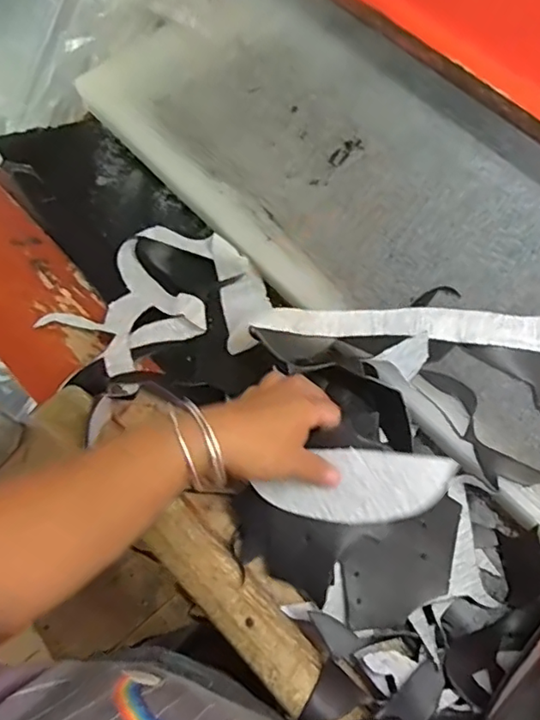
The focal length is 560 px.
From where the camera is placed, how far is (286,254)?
555 mm

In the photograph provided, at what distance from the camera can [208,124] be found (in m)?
0.627

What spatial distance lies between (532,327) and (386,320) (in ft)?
0.436

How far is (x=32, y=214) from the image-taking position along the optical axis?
0.629 m

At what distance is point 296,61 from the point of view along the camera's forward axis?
0.655m

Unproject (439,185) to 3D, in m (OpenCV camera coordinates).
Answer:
(0.176, -0.178, 0.567)

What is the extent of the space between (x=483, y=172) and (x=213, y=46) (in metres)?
0.342

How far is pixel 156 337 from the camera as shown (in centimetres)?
53.9

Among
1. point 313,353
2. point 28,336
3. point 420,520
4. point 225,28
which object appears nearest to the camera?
point 420,520

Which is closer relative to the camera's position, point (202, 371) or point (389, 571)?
point (389, 571)

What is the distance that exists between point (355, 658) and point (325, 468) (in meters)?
0.144

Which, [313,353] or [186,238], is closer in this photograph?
[313,353]

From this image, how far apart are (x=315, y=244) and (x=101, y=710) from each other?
0.437m

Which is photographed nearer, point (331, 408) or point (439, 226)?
point (331, 408)

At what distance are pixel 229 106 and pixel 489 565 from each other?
538mm

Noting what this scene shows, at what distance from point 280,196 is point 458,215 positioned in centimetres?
17.9

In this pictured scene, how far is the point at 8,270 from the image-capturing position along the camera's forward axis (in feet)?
1.906

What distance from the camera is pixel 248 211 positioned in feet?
1.888

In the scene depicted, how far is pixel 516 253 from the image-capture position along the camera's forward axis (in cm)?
52.3

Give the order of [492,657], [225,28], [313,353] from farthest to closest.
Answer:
[225,28]
[313,353]
[492,657]

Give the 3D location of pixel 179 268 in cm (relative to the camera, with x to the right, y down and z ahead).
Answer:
(-8.8, -9.2, 58.6)

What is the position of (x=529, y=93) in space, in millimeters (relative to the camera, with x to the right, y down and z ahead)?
(248, -253, 519)

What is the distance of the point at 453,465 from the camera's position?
0.453 metres
